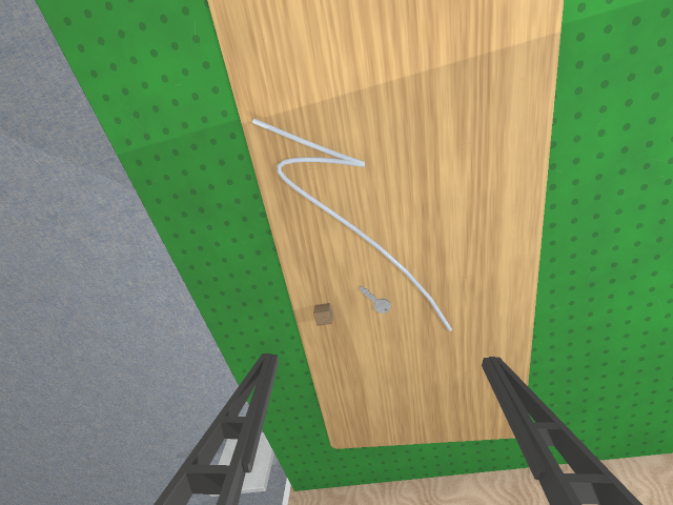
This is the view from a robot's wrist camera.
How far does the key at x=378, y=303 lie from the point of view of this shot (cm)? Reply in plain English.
Around 47.2 cm.
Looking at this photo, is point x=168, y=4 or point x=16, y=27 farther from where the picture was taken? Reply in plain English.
Point x=16, y=27, by depth.
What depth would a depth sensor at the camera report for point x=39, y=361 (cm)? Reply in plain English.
Roughly 189.9 cm.
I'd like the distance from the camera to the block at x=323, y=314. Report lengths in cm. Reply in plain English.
About 46.2 cm from the camera.
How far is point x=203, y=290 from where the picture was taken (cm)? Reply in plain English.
Close to 48.6 cm.
